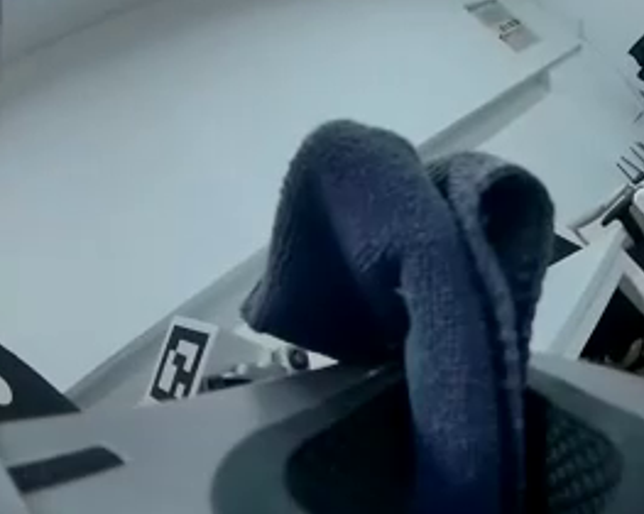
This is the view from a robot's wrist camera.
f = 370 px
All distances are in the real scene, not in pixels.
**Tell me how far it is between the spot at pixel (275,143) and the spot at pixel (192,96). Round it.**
47 centimetres

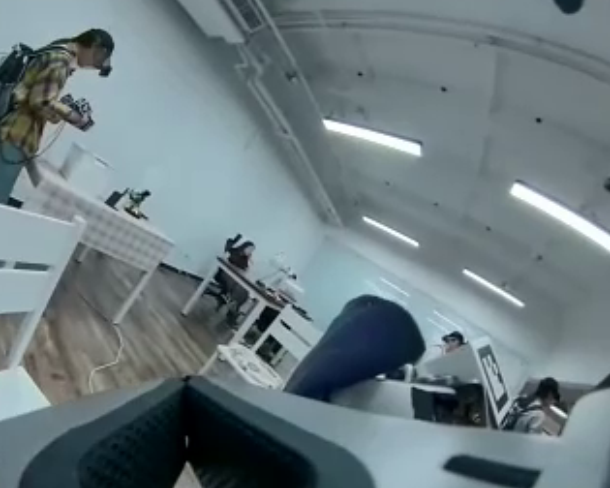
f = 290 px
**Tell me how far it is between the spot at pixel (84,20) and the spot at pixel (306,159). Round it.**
357 centimetres

